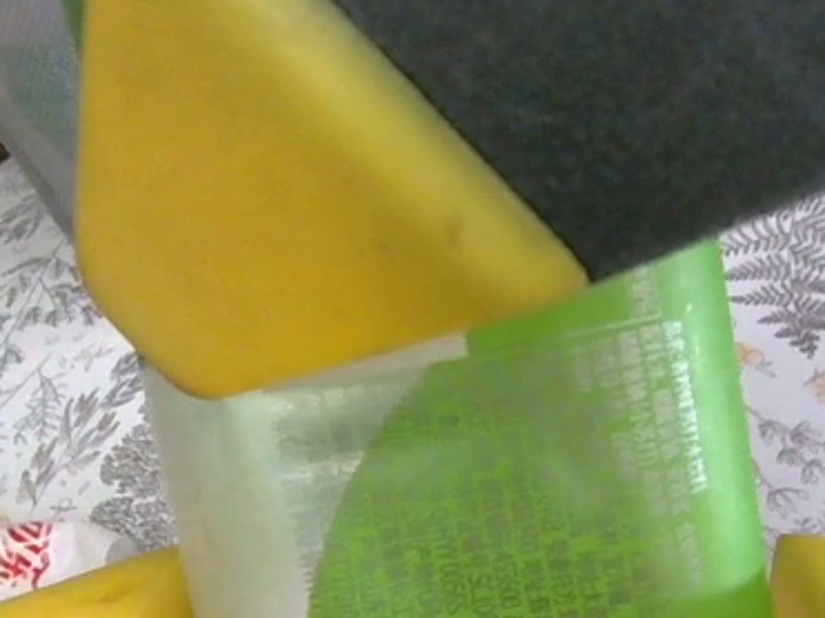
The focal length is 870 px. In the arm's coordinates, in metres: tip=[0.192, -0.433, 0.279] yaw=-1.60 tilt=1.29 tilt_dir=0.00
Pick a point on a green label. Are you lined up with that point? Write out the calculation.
Green label: at (543, 556)
Where the gripper would land if lowered straight down: (491, 585)
Offset right in the picture ≈ 0.006 m
Offset up in the picture ≈ -0.013 m, ignoring height (the point only appears above the landing spot because of the viewpoint)
Picture right, in the arm's axes = (cos(yaw), sin(yaw)) = (cos(-1.60), sin(-1.60)) = (-0.029, -1.000)
Picture up, in the arm's axes = (-sin(yaw), cos(yaw)) = (1.000, -0.029)
Move = offset right × picture right + offset up × picture up = 0.006 × (-0.029, -1.000) + (-0.013) × (1.000, -0.029) = (-0.013, -0.006) m
New position = tip + move = (0.192, -0.433) + (-0.013, -0.006) = (0.179, -0.439) m
Length of the move = √((-0.013)² + (-0.006)²) = 0.014 m
Lined up (within 0.02 m)? 0.014 < 0.02, so yes
